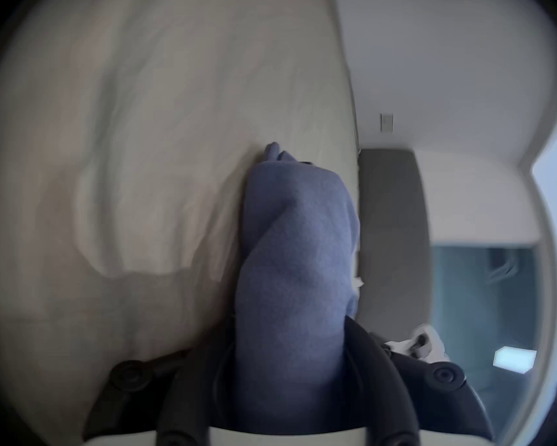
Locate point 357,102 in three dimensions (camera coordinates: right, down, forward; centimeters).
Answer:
(55.8, -88.0, 107.5)

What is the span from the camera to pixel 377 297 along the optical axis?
89.4cm

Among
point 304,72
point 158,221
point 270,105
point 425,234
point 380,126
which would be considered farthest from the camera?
point 380,126

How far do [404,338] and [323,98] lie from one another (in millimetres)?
1141

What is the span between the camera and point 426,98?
2.634ft

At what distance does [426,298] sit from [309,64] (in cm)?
117.1

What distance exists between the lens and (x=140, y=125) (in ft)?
0.161

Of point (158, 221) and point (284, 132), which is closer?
point (158, 221)

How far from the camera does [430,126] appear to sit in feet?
3.205

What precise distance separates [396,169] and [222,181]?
1.489m

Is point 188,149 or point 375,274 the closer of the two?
point 188,149

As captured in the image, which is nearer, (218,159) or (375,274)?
(218,159)

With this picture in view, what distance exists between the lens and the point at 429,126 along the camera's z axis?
38.68 inches

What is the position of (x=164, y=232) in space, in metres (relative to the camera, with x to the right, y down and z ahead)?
(-0.047, 0.004, 0.067)

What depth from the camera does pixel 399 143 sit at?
124.8cm

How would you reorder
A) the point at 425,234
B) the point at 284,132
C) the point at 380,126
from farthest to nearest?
the point at 380,126 > the point at 425,234 > the point at 284,132

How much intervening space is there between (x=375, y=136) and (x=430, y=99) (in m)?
0.570

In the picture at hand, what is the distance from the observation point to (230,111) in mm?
92

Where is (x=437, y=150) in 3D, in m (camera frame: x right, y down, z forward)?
(1.379, -0.647, 1.127)

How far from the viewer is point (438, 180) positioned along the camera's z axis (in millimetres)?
1068

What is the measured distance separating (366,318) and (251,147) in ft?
3.564

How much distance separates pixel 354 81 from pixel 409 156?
0.740 metres

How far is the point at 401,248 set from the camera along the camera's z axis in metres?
0.952
